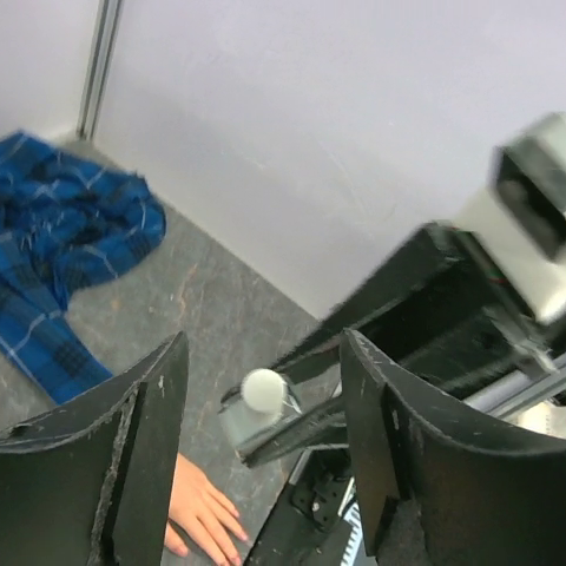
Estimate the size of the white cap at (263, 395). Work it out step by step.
Real size ≈ 1.6 cm
Edge pixels: (263, 369), (263, 413)
Apparent size = 413 − 369 = 44 px
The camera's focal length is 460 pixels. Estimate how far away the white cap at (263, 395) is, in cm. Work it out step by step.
Depth = focal length × real size ÷ apparent size = 460 × 1.6 ÷ 44 = 16.7 cm
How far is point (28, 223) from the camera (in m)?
0.67
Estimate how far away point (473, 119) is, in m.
0.67
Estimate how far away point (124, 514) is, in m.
0.08
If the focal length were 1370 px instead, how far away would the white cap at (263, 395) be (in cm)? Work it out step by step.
Depth = focal length × real size ÷ apparent size = 1370 × 1.6 ÷ 44 = 49.8 cm
